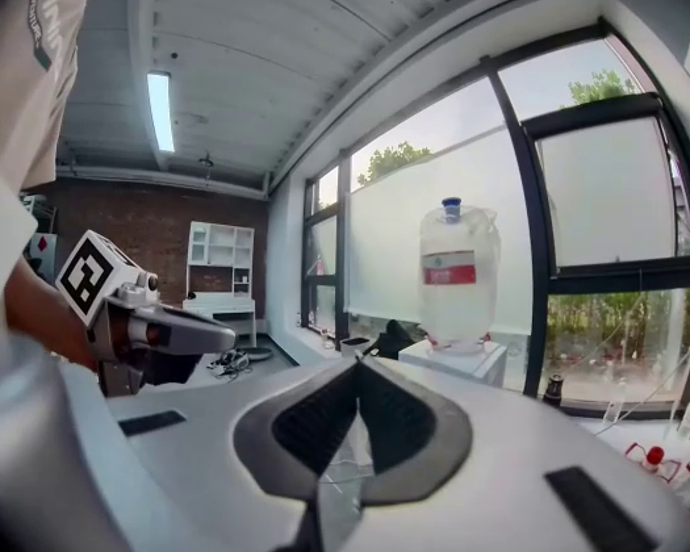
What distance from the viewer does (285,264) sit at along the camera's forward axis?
104.99 inches

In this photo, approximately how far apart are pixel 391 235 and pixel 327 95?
160.3 cm

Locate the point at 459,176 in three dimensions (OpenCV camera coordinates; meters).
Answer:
(0.761, -0.661, 1.099)

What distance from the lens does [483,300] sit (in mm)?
509

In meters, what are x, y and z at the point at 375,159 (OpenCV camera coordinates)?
(0.291, -1.170, 1.778)

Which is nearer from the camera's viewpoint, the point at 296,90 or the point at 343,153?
the point at 296,90

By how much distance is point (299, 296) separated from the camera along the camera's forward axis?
9.103 feet

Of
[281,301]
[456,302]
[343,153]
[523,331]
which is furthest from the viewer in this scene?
[281,301]

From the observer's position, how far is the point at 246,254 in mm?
3107

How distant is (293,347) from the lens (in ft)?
7.748

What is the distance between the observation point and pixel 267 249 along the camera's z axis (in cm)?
341.1

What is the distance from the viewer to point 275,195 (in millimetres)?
3226

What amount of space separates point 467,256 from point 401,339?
0.876m

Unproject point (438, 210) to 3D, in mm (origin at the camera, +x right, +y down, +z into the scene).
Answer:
(305, -212, 583)

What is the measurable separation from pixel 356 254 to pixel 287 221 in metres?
1.277

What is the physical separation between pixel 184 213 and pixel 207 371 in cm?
243.2

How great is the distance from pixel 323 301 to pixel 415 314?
134.6cm

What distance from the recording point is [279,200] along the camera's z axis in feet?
9.900

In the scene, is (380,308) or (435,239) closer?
(435,239)

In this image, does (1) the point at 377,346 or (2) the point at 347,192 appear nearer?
(1) the point at 377,346

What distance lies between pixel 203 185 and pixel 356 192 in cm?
257.2

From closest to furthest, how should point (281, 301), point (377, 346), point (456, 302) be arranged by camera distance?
1. point (456, 302)
2. point (377, 346)
3. point (281, 301)

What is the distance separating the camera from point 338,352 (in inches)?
73.02
